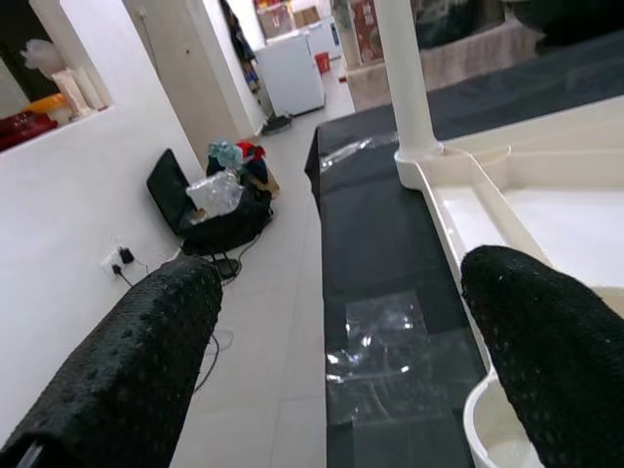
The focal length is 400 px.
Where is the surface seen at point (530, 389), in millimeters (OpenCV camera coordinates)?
(41, 29, 74)

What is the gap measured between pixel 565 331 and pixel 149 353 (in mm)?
69

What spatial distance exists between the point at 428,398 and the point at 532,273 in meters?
0.161

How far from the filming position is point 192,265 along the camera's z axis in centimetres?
9.2

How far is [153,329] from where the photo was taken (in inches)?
2.71

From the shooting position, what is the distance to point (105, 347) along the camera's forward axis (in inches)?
2.47

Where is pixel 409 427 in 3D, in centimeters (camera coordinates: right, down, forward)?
(5.0, 10.0, 20.4)

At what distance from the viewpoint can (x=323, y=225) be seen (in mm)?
423

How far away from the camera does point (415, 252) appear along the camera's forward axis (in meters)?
0.334

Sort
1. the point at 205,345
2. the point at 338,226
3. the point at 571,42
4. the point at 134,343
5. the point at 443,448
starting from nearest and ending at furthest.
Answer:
the point at 134,343, the point at 205,345, the point at 443,448, the point at 338,226, the point at 571,42

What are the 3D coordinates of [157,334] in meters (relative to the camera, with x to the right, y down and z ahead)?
(-0.027, 0.017, 0.069)

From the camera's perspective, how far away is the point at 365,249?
35.9cm

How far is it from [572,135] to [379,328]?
28.1 cm

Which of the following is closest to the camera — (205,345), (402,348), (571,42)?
(205,345)

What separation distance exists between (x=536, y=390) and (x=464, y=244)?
0.861ft

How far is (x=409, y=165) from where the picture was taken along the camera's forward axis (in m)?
0.416

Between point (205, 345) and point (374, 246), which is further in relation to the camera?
point (374, 246)

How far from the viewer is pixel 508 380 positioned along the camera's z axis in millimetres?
82

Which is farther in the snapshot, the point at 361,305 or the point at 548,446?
the point at 361,305

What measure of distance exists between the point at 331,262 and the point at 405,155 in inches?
6.01

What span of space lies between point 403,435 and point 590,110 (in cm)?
38.9

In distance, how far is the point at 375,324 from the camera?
0.908ft

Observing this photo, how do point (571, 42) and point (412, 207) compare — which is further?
point (571, 42)
